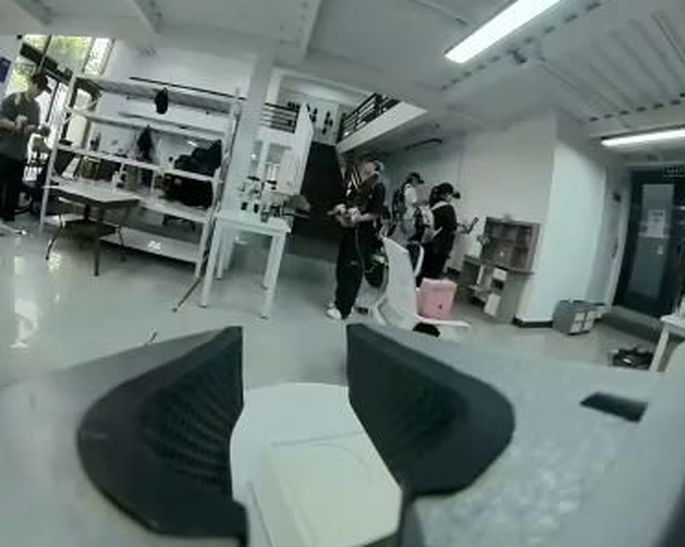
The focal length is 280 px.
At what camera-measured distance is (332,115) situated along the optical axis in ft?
15.35

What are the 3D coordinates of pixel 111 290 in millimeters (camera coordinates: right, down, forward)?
(-1748, 233, 1762)

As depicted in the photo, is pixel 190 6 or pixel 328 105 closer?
pixel 190 6

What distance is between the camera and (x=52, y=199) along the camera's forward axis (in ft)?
7.26

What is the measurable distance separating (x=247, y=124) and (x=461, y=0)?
2551 mm

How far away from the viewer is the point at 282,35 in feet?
7.88

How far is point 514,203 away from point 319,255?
3054mm

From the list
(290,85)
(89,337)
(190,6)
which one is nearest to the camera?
(89,337)

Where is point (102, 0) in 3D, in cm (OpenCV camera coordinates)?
(-287.5, -311.0, 149.6)

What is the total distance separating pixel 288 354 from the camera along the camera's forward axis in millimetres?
1857

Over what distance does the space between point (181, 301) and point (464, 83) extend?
12.762 feet

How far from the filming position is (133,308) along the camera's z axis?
1.68m

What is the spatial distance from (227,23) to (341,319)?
352.7cm

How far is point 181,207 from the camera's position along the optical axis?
2789mm

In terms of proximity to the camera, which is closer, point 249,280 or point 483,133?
point 249,280

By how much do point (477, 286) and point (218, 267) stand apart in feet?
11.35

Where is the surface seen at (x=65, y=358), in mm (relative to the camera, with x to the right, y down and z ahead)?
(-1330, 531, 1026)

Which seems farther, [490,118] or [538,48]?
[490,118]

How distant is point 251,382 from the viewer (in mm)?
1501

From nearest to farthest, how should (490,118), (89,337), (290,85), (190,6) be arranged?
(89,337)
(190,6)
(490,118)
(290,85)

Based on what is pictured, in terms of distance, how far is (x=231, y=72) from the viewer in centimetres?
405.0

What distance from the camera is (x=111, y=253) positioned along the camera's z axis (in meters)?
2.33

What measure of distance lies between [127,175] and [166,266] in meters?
1.77
